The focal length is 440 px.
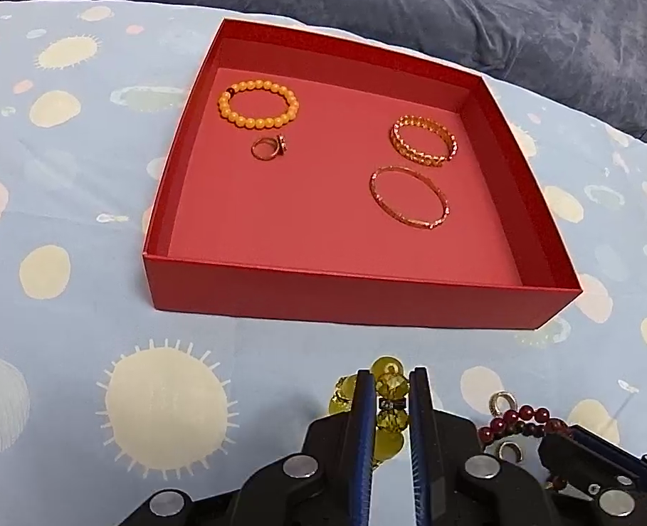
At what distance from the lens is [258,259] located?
0.25m

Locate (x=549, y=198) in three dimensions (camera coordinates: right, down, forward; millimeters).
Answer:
(207, -61, 364)

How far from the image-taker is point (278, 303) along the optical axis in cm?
21.8

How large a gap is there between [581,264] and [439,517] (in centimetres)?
32.7

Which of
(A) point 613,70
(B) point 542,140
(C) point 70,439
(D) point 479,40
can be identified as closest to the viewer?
(C) point 70,439

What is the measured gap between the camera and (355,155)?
0.33 meters

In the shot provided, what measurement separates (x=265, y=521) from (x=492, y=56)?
3.281 feet

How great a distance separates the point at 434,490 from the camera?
2.76 inches

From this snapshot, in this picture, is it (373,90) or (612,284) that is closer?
(612,284)

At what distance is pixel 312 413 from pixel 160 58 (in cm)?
32.6

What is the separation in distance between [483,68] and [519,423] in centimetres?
87.9

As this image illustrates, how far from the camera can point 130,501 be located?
0.534 ft

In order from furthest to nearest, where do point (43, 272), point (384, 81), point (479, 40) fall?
1. point (479, 40)
2. point (384, 81)
3. point (43, 272)

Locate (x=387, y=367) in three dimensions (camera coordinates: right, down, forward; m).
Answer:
(0.020, 0.033, 0.133)

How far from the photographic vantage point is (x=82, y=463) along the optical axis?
16.6 cm

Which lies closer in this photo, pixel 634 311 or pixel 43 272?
pixel 43 272

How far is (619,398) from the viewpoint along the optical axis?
0.25 metres

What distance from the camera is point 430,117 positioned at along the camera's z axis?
1.256 ft

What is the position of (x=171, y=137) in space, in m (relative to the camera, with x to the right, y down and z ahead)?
(-0.112, -0.089, 0.294)

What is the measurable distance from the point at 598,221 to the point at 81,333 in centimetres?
43.3

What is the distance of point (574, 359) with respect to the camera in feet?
0.86

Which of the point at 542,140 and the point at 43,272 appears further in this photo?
the point at 542,140

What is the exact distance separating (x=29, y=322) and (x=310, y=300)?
0.507 ft
